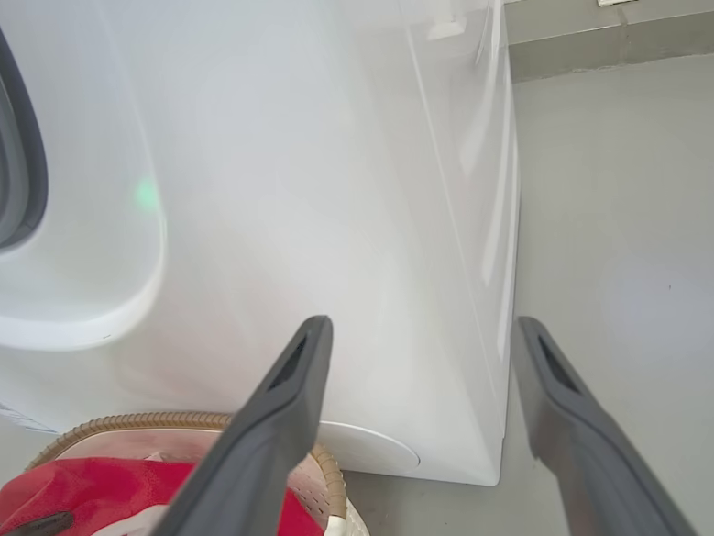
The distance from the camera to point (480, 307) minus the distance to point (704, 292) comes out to -16.8 centimeters.
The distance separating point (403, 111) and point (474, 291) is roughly 13.4 centimeters.
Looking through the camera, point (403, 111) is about 15.5 centimeters away.
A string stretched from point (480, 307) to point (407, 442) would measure 12.0 centimeters.
